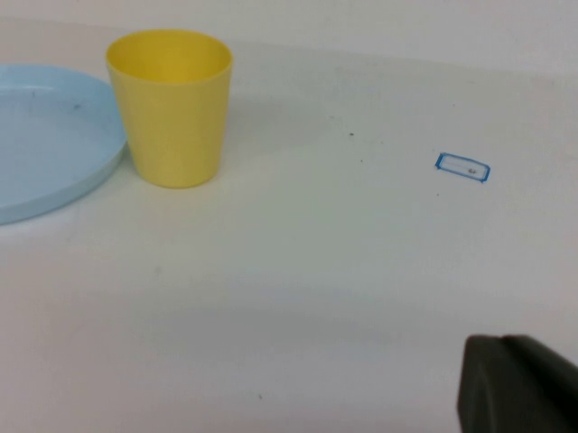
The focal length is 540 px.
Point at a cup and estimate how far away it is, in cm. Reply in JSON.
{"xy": [170, 107], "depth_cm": 32.5}
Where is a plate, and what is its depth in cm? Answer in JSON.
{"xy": [50, 145], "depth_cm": 40.1}
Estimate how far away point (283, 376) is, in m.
0.276
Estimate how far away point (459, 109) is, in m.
0.481
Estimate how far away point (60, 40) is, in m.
0.526
